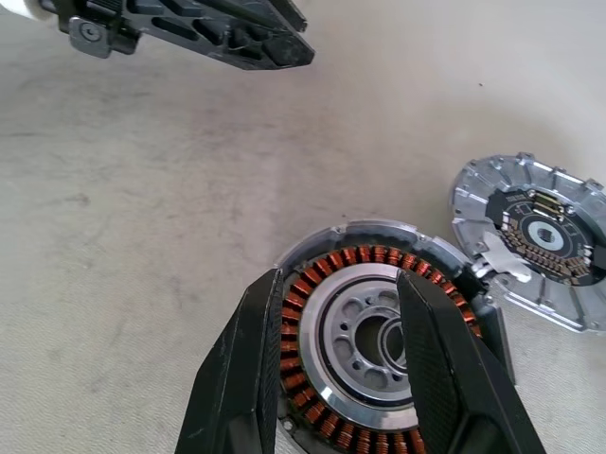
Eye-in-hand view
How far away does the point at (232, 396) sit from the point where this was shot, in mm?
Approximately 60 mm

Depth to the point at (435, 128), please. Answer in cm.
Approximately 22.2 cm

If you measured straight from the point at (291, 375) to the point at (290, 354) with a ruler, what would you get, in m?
Approximately 0.007 m

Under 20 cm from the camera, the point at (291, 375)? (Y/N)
Y

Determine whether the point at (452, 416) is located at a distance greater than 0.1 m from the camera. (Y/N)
N

